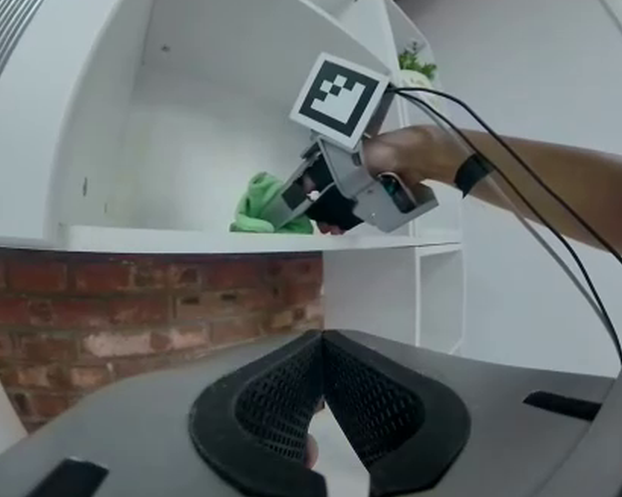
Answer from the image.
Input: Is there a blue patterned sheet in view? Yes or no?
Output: no
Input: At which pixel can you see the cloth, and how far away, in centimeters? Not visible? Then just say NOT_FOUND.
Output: (264, 205), 23.5 cm
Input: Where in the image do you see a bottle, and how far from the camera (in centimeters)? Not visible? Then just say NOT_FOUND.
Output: NOT_FOUND
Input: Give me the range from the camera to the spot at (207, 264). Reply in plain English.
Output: The camera is 44.2 cm from the spot at (207, 264).
